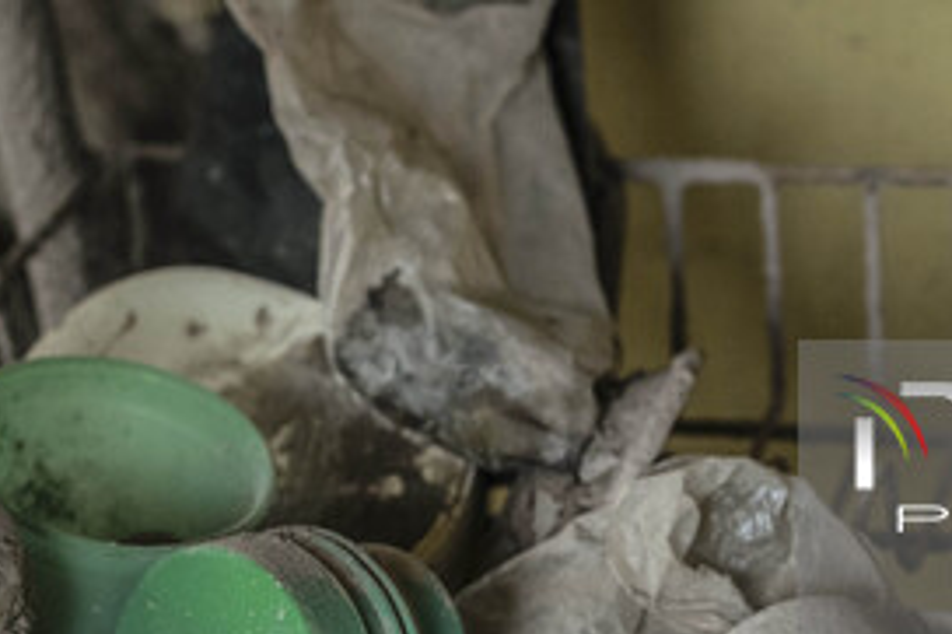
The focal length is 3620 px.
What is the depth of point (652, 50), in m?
1.317
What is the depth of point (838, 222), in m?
1.350
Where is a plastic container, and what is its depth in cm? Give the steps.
Position in the image: (285, 404)
Opposite edges: (117, 281), (467, 537)
Apparent size = √((467 - 117)² + (537 - 281)²) = 434 px
Actual size ≈ 13.7 cm
Depth = focal length · actual size / apparent size = 3620 · 13.7 / 434 = 114.3 cm
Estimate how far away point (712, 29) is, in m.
1.311
